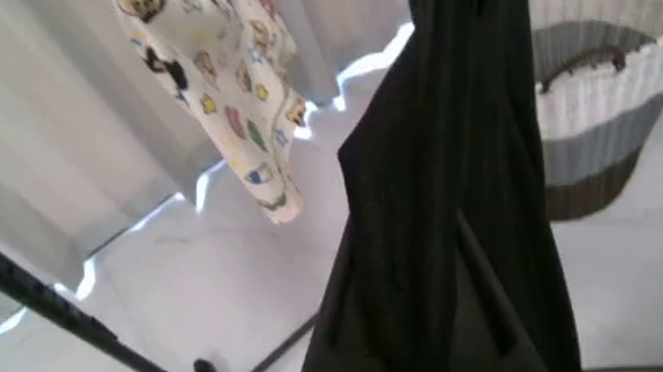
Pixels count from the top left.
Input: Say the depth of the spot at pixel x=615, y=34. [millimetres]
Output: 1143 millimetres
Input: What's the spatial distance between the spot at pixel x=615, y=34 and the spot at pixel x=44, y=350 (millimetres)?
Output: 1626 millimetres
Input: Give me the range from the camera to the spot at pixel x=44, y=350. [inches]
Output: 56.6 inches
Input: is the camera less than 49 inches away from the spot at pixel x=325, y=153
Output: Nope
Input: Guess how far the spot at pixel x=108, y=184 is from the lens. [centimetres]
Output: 136.2 centimetres
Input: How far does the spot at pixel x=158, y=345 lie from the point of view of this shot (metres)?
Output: 1.357 metres
